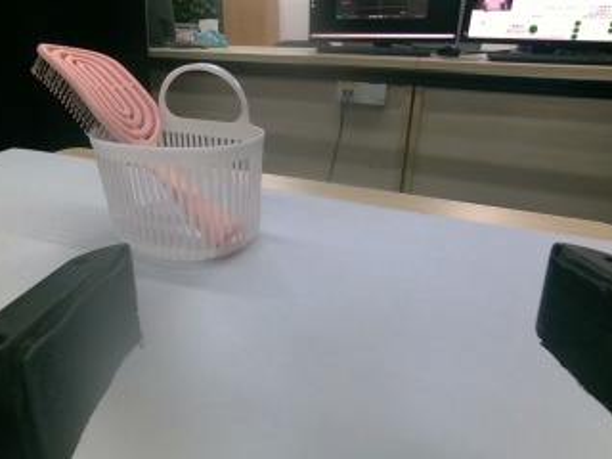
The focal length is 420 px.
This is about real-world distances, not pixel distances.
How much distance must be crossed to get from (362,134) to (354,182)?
0.630ft

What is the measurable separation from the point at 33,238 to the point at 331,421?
0.311 m

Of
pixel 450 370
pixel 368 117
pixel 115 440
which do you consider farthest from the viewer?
pixel 368 117

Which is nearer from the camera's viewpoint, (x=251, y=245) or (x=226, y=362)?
(x=226, y=362)

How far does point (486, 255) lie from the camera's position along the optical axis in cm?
33.9

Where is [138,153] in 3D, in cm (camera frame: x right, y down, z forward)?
(-11.6, -5.2, 28.5)

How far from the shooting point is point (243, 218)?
0.331 metres

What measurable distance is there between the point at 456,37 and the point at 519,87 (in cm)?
44.7

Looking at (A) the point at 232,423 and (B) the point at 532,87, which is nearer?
(A) the point at 232,423

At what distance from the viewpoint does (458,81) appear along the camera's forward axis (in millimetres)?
1329

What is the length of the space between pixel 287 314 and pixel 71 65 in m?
0.261

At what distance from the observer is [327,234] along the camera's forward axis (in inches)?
14.72

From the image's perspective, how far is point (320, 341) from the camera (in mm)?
249

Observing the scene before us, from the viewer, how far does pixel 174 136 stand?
377 mm

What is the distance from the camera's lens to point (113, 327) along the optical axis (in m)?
0.070

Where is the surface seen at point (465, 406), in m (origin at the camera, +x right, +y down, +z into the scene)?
(0.080, 0.088, 0.208)

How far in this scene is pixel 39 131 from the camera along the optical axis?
1.163m
